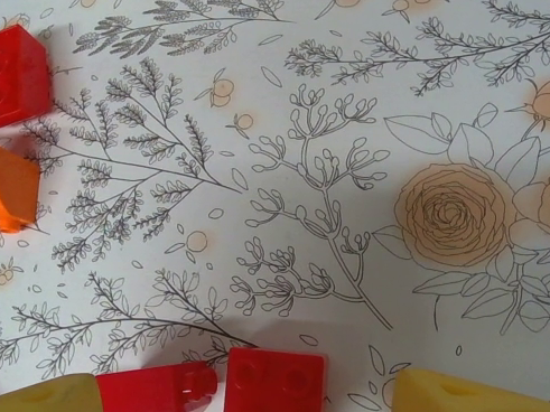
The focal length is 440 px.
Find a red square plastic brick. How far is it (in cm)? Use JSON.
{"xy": [275, 387], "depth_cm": 13.9}
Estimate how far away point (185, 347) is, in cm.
17.0
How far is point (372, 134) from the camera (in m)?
0.171
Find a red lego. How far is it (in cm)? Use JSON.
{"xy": [8, 85], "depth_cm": 19.8}
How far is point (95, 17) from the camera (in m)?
0.224
